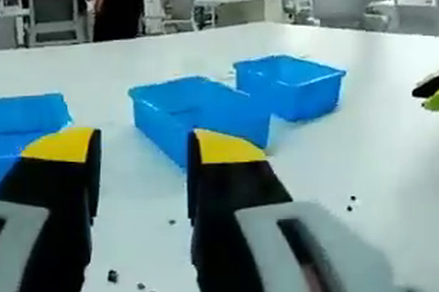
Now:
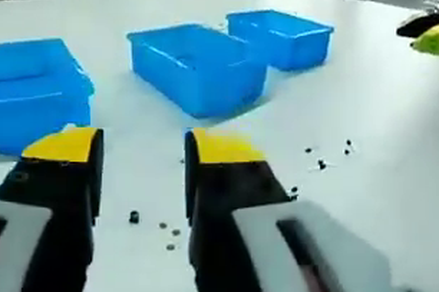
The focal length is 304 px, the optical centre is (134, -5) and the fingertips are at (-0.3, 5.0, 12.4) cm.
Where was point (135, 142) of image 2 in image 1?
[133, 200]
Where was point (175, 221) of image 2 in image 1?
[157, 282]
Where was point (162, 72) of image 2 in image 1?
[162, 129]
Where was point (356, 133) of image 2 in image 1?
[363, 186]
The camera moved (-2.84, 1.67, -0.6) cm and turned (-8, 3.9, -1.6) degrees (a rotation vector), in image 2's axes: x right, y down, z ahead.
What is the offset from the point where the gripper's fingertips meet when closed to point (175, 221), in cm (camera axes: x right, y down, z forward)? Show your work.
Match in image 1: (157, 282)
Lens distortion: too large to triangulate
Depth ≈ 15.9 cm
Right of the camera ≈ 2.7 cm
Down from the camera ≈ 15.0 cm
Offset = (right, down, depth) − fingertips = (2.7, 15.0, 15.9) − (-0.3, 5.0, 12.4) = (3.0, 10.0, 3.5) cm
Between the fingers? no
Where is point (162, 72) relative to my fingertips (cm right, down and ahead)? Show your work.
Match in image 1: (162, 129)
Lens distortion: noticeable, but triangulation still works here
Without the rotation = (162, 129) rotated by (8, -3.9, 1.6) degrees = (137, 81)
Disparity in x = 137 − 162 = -25 px
Pixels from centre = 137 − 134 = 3 px
Depth = (focal length × move right − pixels from centre × move ahead) / disparity = (304 × (-2.84) − 3 × (-0.6)) / (-25) = (-863.36 − (-1.8)) / (-25) = -861.56 / (-25) = 34.5 cm
Right of the camera ≈ 3.3 cm
Down from the camera ≈ 9.0 cm
Offset = (right, down, depth) − fingertips = (3.3, 9.0, 34.5) − (-0.3, 5.0, 12.4) = (3.6, 4.0, 22.1) cm
Between the fingers? no
